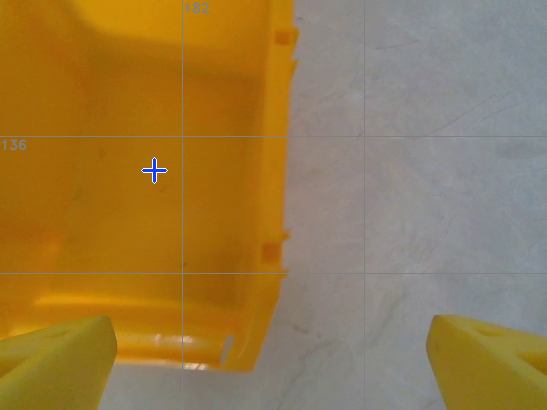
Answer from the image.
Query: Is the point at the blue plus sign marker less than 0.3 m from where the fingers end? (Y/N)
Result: Y
